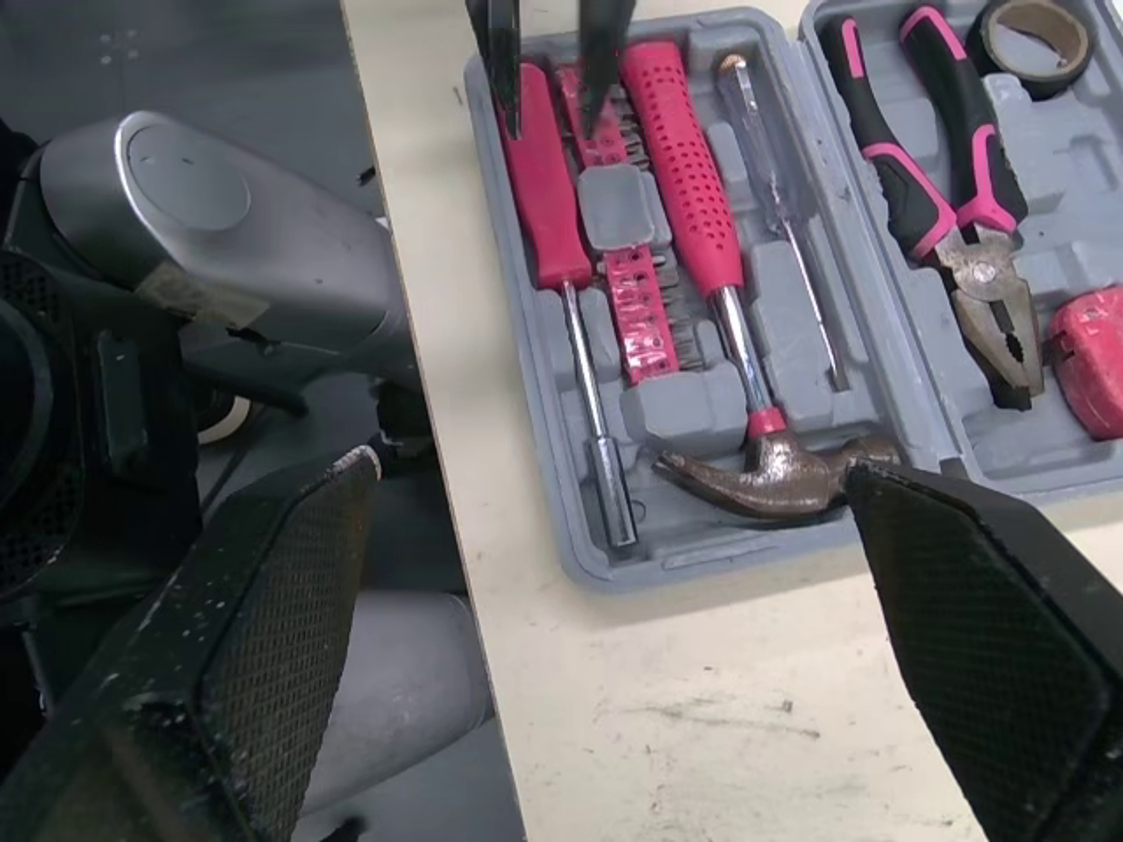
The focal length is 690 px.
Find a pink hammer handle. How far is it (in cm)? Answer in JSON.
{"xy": [699, 218], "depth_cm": 23.1}
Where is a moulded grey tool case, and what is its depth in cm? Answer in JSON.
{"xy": [918, 390], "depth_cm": 21.7}
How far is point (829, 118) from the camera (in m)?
0.244
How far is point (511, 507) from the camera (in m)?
0.220
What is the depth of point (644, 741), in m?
0.204
